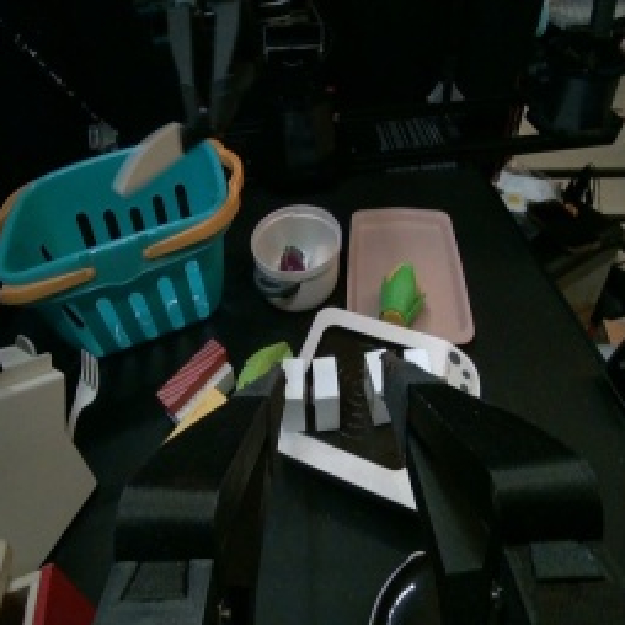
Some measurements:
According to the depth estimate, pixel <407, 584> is 0.250 meters from the camera.
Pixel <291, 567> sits 0.274 meters from the camera.
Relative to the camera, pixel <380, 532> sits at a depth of 0.283 meters.
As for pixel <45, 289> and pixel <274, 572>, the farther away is pixel <45, 289>.
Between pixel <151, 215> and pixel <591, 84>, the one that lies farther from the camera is pixel <591, 84>.
